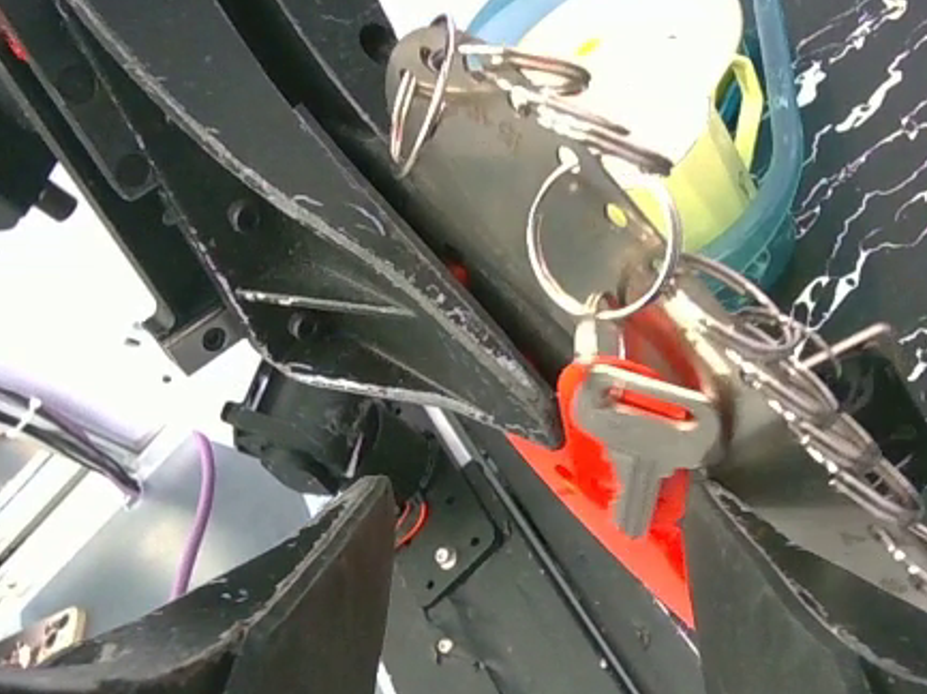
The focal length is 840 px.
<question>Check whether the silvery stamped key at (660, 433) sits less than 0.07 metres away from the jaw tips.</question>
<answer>yes</answer>
